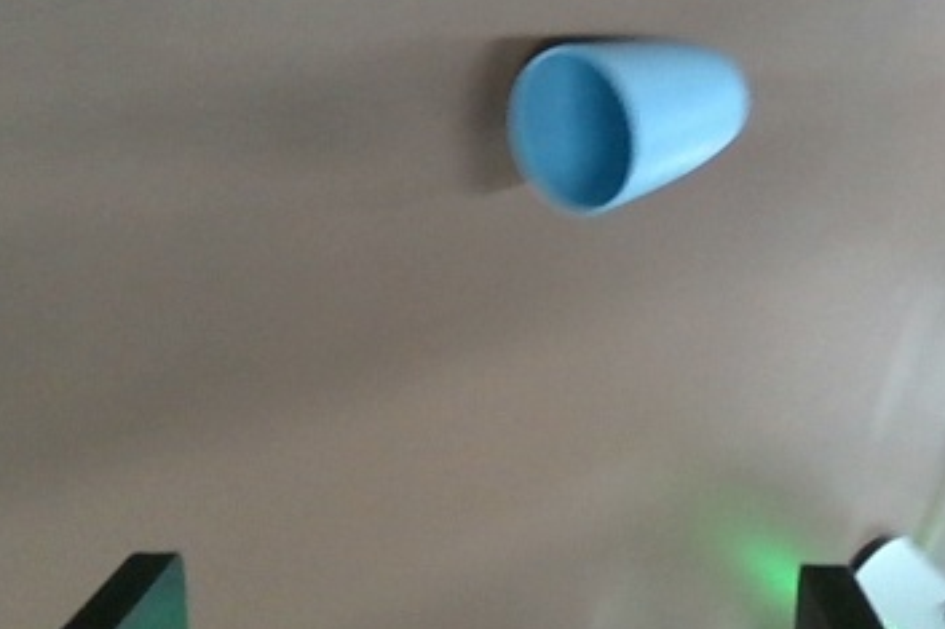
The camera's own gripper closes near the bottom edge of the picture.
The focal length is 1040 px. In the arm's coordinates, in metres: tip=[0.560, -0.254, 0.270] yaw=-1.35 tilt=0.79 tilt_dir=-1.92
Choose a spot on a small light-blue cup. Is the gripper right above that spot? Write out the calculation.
Small light-blue cup: at (606, 151)
Where the gripper would land: (3, 134)
Error right in the image ≈ 0.260 m
Error up in the image ≈ -0.076 m
Image right, in the arm's axes = (cos(yaw), sin(yaw)) = (cos(-1.35), sin(-1.35)) = (0.219, -0.976)
Image up, in the arm's axes = (-sin(yaw), cos(yaw)) = (0.976, 0.219)
Move = error right · image right + error up · image up = 0.260 · (0.219, -0.976) + (-0.076) · (0.976, 0.219) = (-0.017, -0.270) m
Target = tip + move = (0.560, -0.254) + (-0.017, -0.270) = (0.543, -0.524) m
Distance to move = √((-0.017)² + (-0.270)²) = 0.271 m
Lined up (within 0.02 m)? 0.271 ≥ 0.02, so no
